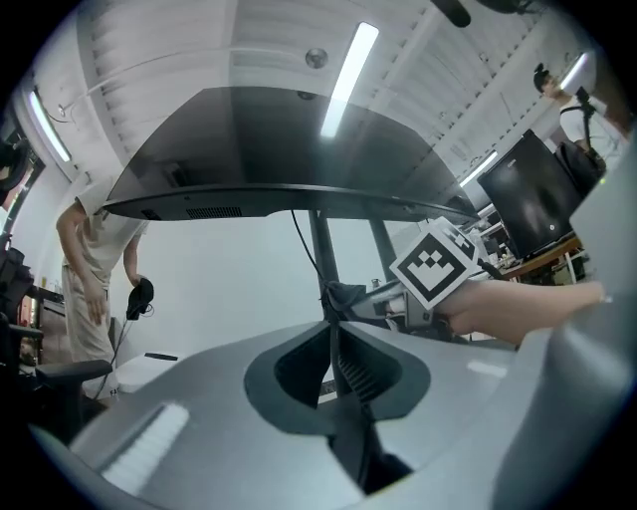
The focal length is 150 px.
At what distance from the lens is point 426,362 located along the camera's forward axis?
4.7cm

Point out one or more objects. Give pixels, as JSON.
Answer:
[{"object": "cloth", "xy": [345, 297]}]

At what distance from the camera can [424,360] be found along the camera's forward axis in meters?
0.05
